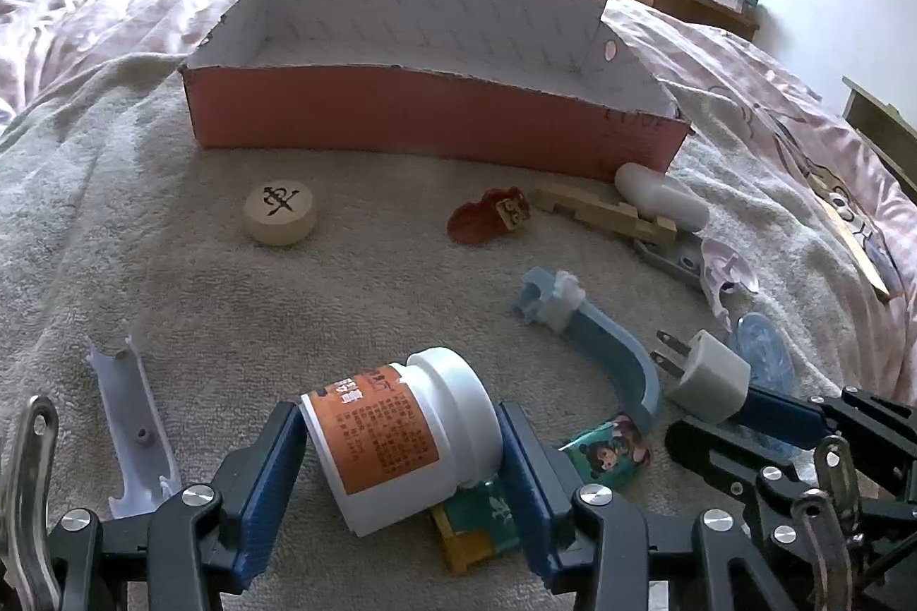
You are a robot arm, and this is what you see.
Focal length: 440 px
From the open red box at x=435, y=107 to the orange label at x=406, y=447: what is the 3D move in camera-relative left/right, up/down and forward/back?
a) left: 1 cm, then up: 12 cm, then back: 9 cm
b) left: 1 cm, then down: 12 cm, then back: 9 cm
b
As the image shows it, is the lilac strip left or right of the red toy?
a) right
b) left
b
Is the red toy too wide to fit between gripper fingers that open to 0.8 cm?
a) Yes
b) No
a
If the robot picked up the open red box at x=435, y=107 and carried it to the lilac strip, would that object end up farther from the camera or closer to it than where it started?
a) closer
b) farther
a
